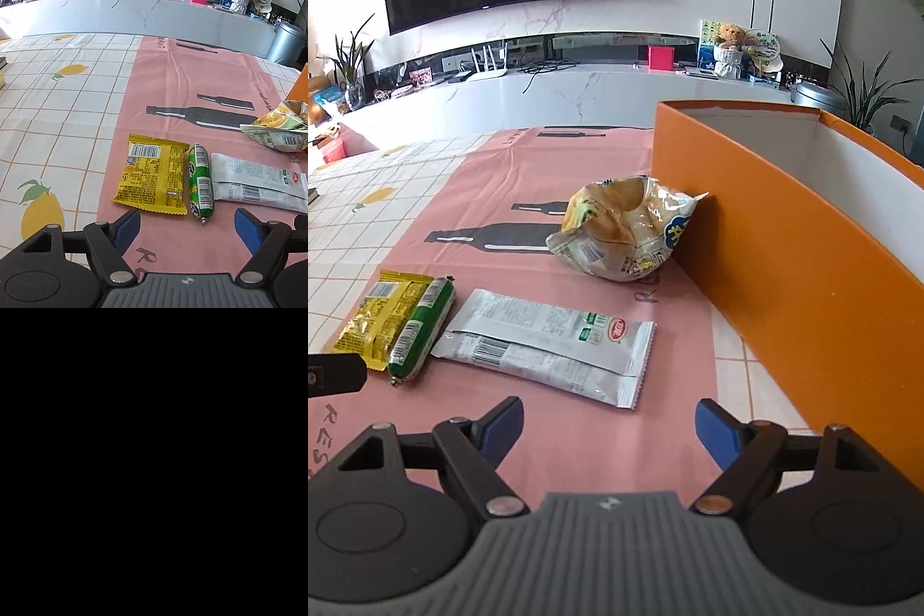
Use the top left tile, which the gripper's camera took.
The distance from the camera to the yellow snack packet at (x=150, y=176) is 8.8 inches.
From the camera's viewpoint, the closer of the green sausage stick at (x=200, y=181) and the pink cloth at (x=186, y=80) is the green sausage stick.
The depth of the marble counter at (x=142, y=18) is 57.1 inches.
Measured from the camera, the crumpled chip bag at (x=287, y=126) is 9.1 inches away.
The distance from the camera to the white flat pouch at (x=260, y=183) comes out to 9.1 inches.
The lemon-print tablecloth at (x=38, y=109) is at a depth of 11.4 inches.
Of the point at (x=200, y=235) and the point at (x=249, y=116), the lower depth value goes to the point at (x=200, y=235).
